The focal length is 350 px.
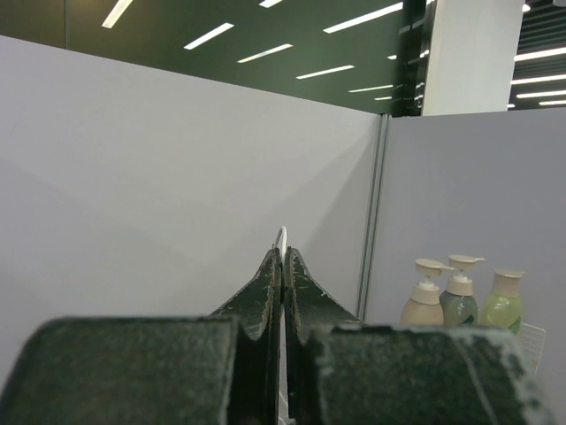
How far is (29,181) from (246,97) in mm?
449

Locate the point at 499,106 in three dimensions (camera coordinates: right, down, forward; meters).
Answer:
(1.469, -0.743, 2.393)

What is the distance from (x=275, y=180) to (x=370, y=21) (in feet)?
5.393

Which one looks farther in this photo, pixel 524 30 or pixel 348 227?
pixel 524 30

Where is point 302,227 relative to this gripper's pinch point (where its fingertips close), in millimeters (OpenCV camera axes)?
(39, 18, 799)

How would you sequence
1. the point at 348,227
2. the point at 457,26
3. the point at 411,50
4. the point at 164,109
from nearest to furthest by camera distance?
the point at 164,109 → the point at 348,227 → the point at 457,26 → the point at 411,50

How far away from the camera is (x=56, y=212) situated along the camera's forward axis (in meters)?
0.616

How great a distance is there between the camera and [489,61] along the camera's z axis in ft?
7.353

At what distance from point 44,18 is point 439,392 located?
1.580m

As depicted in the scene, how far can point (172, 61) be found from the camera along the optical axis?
1.486 metres

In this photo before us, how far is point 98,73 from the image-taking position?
0.615 metres

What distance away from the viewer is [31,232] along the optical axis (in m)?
0.600

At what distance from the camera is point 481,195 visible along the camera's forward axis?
0.827 metres

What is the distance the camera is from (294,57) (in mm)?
1803

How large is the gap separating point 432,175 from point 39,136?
88.1 cm

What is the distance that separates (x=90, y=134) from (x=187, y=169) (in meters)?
0.191

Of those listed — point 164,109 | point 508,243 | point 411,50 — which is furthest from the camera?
point 411,50

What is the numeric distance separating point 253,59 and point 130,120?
1.183 metres

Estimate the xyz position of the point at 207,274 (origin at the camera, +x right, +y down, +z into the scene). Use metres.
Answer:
(-0.190, 0.142, 0.810)

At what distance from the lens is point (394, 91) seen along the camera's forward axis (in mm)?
2241

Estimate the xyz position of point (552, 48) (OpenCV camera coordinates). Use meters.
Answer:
(1.772, -1.108, 2.307)

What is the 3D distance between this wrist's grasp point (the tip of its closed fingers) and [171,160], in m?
0.627

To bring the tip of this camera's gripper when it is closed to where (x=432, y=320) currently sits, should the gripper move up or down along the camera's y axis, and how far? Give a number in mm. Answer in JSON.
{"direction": "down", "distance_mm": 156}

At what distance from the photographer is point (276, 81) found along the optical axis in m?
1.774

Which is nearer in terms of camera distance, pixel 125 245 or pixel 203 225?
pixel 125 245

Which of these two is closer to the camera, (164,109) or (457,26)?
(164,109)

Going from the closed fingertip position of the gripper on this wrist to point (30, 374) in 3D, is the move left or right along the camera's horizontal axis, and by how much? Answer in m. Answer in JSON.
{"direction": "left", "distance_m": 0.021}
